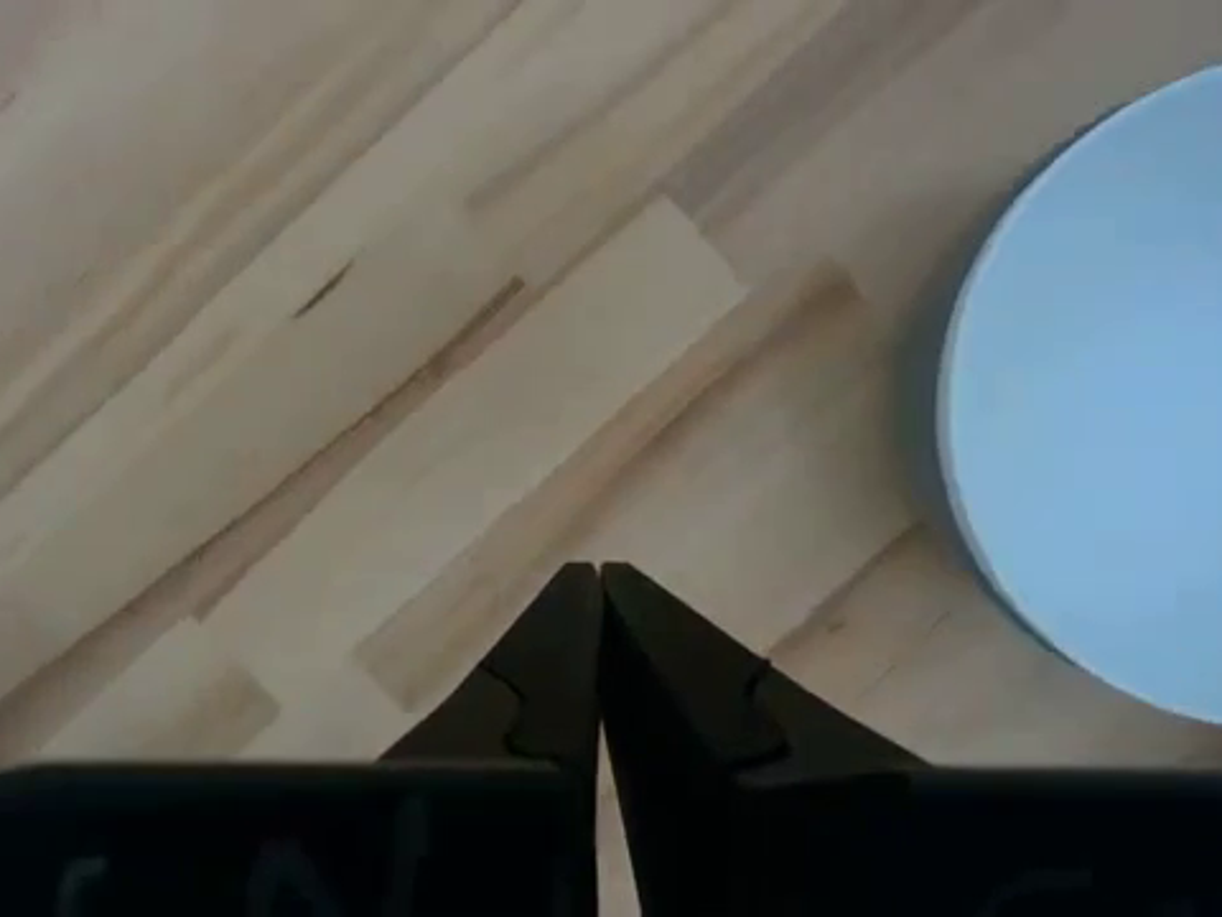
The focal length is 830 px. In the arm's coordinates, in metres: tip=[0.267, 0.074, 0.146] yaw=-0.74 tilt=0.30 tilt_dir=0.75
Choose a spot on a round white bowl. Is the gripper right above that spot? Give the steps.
Round white bowl: pixel (1139, 385)
Spot straight below the gripper: (551, 502)
Offset right in the picture ≈ 0.147 m
Offset up in the picture ≈ 0.034 m
Picture right, in the arm's axes = (cos(yaw), sin(yaw)) = (cos(-0.74), sin(-0.74)) = (0.738, -0.674)
Picture up, in the arm's axes = (-sin(yaw), cos(yaw)) = (0.674, 0.738)
Move = offset right × picture right + offset up × picture up = 0.147 × (0.738, -0.674) + 0.034 × (0.674, 0.738) = (0.131, -0.074) m
New position = tip + move = (0.267, 0.074) + (0.131, -0.074) = (0.398, 0.000) m
Length of the move = √(0.131² + (-0.074)²) = 0.150 m
Lined up (within 0.02 m)? 0.150 ≥ 0.02, so no
